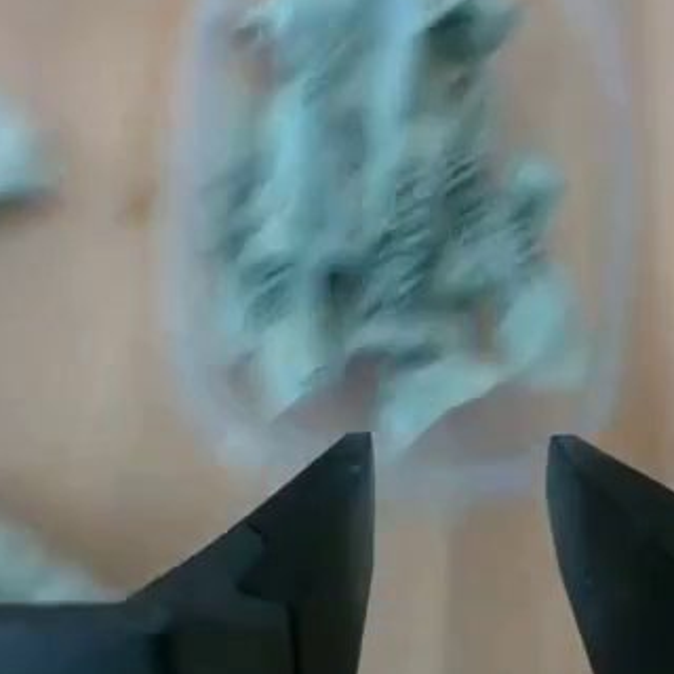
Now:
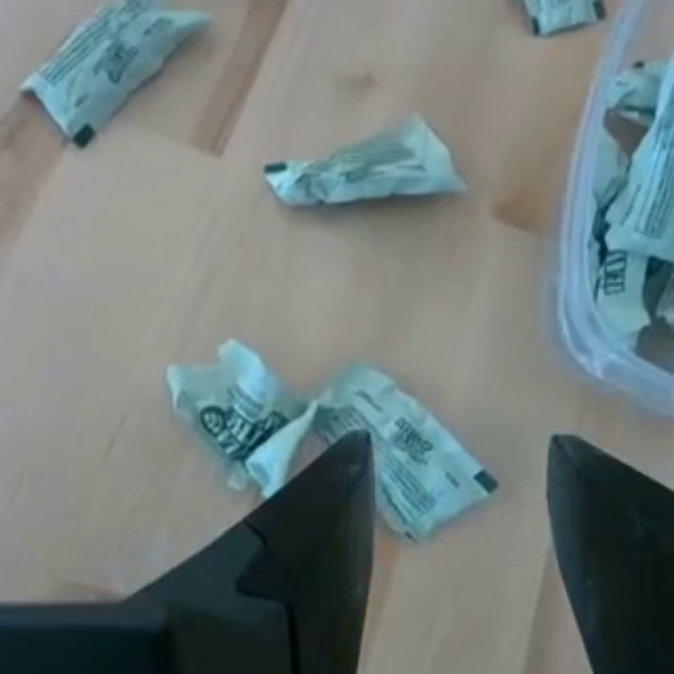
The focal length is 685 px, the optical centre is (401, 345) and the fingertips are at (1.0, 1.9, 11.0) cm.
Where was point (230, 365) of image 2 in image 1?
out of view
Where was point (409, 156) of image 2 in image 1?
out of view
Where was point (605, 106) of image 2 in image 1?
[220, 48]
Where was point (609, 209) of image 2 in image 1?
[243, 207]
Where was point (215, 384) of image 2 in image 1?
out of view
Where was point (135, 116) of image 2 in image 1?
out of view
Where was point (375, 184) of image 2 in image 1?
out of view
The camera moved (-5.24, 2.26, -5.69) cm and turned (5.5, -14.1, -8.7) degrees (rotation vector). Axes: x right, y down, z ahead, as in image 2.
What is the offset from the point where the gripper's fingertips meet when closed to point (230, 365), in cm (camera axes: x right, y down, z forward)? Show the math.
Match in image 1: out of view, so can't triangulate
Estimated depth ≈ 18.9 cm
Right of the camera = (x − centre x) × depth ÷ focal length = (230 − 401) × 18.9 ÷ 685 = -4.7 cm
Down from the camera = (y − centre y) × depth ÷ focal length = (365 − 345) × 18.9 ÷ 685 = 0.6 cm
From the fingertips = (right, down, depth) − fingertips = (-4.7, 0.6, 18.9) − (1.0, 1.9, 11.0) = (-5.7, -1.3, 7.9) cm
Between the fingers? no
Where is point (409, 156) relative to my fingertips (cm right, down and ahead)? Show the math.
Match in image 1: out of view, so can't triangulate
Estimated depth ≈ 21.8 cm
Right of the camera = (x − centre x) × depth ÷ focal length = (409 − 401) × 21.8 ÷ 685 = 0.3 cm
Down from the camera = (y − centre y) × depth ÷ focal length = (156 − 345) × 21.8 ÷ 685 = -6.0 cm
From the fingertips = (right, down, depth) − fingertips = (0.3, -6.0, 21.8) − (1.0, 1.9, 11.0) = (-0.7, -7.9, 10.8) cm
Between the fingers? no
